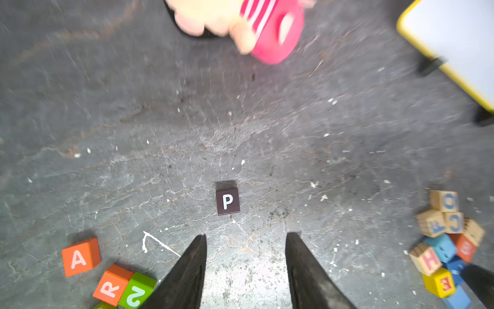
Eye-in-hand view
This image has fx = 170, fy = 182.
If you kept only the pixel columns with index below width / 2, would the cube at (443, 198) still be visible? no
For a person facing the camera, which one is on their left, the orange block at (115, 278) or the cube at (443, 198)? the cube
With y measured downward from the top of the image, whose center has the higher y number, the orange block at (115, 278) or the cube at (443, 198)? the orange block
